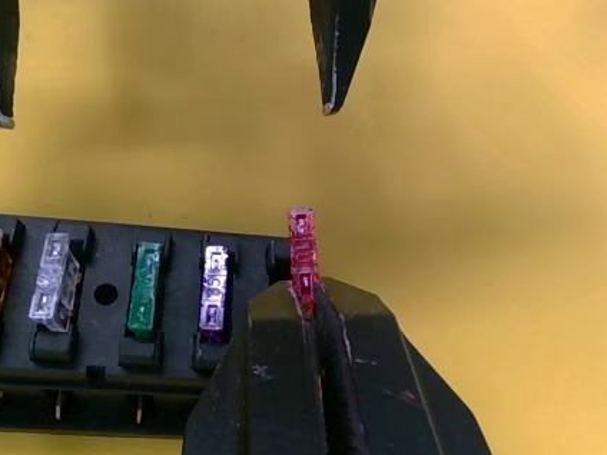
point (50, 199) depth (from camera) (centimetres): 14.5
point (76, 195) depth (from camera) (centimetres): 14.8
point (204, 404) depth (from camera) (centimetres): 6.7
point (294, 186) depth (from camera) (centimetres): 16.4
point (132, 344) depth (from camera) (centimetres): 11.1
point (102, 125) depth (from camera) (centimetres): 15.9
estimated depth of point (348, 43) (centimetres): 12.7
